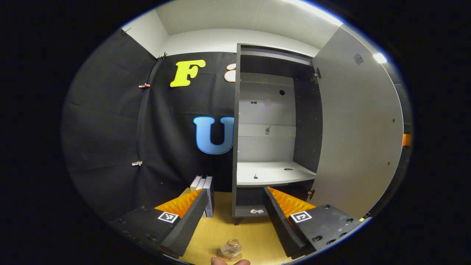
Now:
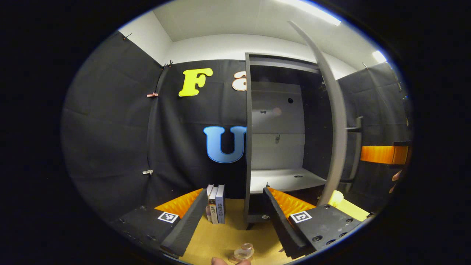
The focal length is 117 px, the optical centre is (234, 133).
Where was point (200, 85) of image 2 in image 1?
[192, 76]
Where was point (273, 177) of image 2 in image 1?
[262, 169]
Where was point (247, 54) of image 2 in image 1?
[239, 45]
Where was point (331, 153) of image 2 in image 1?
[322, 146]
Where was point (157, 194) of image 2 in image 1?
[146, 186]
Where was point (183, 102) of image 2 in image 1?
[174, 93]
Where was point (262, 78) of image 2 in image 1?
[255, 69]
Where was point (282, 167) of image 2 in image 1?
[271, 159]
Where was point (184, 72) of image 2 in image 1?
[177, 63]
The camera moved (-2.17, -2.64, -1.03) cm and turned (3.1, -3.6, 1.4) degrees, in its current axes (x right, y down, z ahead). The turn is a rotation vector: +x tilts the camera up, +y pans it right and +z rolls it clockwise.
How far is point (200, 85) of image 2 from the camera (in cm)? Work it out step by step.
In image 1: (192, 76)
Lens distortion: too large to triangulate
Depth ≈ 86.4 cm
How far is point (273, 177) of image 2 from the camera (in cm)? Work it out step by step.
In image 1: (262, 169)
Lens distortion: too large to triangulate
Depth ≈ 51.8 cm
